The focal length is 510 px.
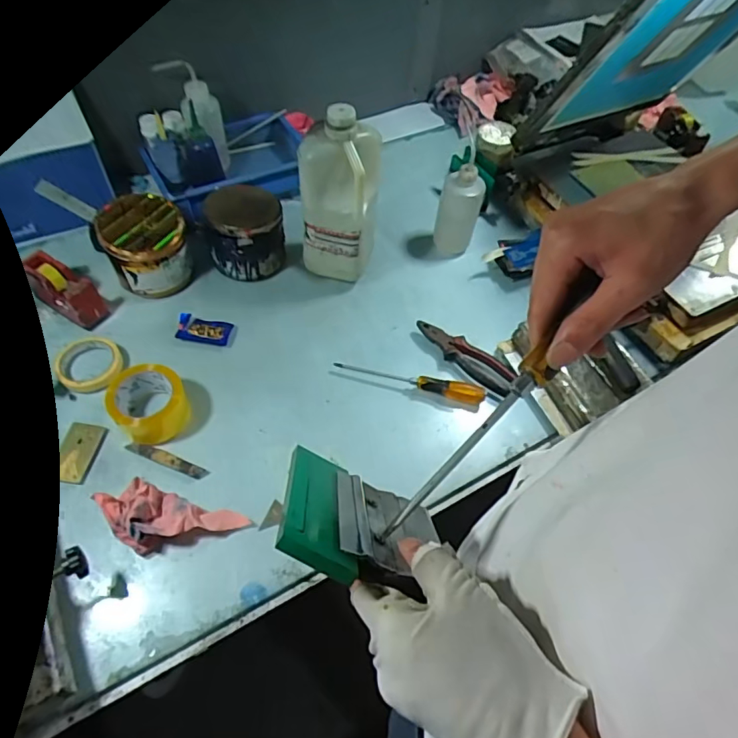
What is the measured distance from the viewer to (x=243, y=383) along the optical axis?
826 mm

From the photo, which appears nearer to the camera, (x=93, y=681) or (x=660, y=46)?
(x=93, y=681)

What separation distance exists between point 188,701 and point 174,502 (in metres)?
0.78

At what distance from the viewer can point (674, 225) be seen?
0.29 m

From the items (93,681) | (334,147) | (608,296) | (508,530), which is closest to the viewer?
(608,296)

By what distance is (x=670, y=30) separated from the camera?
0.79 m

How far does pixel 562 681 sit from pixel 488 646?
0.04 meters

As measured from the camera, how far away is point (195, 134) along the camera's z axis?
38.74 inches

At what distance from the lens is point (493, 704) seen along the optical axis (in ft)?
0.82

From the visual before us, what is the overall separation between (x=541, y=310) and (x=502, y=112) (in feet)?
2.92

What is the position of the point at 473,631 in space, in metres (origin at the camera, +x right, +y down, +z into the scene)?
(0.055, 0.138, 0.270)

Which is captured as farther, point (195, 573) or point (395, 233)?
point (395, 233)

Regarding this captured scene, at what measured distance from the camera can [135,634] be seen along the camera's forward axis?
2.031 ft

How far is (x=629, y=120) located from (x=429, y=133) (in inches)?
17.66

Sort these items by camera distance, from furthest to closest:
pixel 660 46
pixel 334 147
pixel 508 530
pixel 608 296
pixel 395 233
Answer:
pixel 395 233 → pixel 660 46 → pixel 334 147 → pixel 508 530 → pixel 608 296

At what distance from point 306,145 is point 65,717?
30.45 inches

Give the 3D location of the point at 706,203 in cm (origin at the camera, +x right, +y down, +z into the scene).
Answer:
(19.3, -9.5, 29.5)

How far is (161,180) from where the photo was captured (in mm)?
1014

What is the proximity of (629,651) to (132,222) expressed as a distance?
2.995ft

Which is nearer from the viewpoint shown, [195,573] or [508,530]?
[508,530]

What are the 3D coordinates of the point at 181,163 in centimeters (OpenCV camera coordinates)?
(-39.3, -43.0, 107.5)

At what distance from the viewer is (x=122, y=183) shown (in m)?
1.07

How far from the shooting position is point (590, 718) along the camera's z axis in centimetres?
25.5
